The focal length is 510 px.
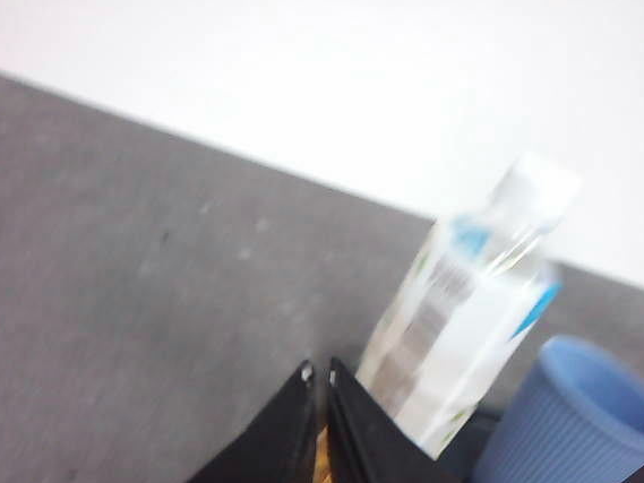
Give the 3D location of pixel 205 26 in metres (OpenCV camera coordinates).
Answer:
(-0.146, -0.270, 0.654)

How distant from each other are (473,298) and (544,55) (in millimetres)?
614

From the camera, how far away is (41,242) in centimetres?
41.4

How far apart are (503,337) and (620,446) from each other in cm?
10.9

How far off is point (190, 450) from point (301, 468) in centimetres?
23.4

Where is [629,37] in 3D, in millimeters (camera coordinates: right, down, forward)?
(424, -281, 716)

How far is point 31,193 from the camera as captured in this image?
1.541 feet

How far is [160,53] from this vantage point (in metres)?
0.66

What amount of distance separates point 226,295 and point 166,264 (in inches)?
2.40

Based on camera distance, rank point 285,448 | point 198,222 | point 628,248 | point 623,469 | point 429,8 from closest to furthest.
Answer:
1. point 285,448
2. point 623,469
3. point 198,222
4. point 429,8
5. point 628,248

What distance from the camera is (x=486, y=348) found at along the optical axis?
0.23m

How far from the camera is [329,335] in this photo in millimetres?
452

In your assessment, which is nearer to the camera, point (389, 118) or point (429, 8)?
point (429, 8)

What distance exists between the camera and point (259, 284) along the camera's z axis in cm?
48.2

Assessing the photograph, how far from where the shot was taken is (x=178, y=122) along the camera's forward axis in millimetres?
708

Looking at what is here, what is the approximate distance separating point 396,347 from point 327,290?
10.64 inches

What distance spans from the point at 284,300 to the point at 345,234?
0.20m

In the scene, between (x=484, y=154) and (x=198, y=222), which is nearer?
(x=198, y=222)

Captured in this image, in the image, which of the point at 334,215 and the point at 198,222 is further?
the point at 334,215

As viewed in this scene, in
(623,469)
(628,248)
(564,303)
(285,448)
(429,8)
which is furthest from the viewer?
(628,248)

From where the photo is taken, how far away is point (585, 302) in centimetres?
76.5

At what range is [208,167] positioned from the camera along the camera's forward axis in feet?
2.22

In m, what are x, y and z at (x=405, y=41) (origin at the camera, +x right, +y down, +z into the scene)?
(0.111, -0.265, 0.689)
